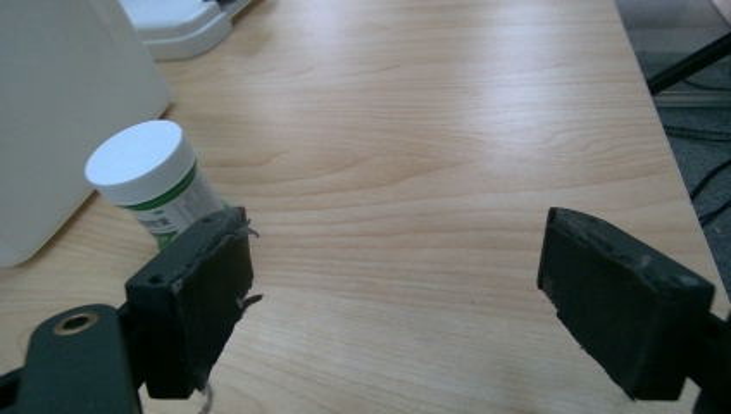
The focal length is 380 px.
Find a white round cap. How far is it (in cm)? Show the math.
Position in the image: (140, 163)
Edge pixels: (96, 188), (183, 140)
Size in the image = √((183 − 96)² + (188 − 140)²) = 99 px
Actual size ≈ 3.6 cm
Depth = focal length × actual size ÷ size in the image = 380 × 3.6 ÷ 99 = 13.8 cm
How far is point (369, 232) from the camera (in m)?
0.170
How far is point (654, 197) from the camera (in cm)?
15.7
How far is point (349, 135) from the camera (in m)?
0.220
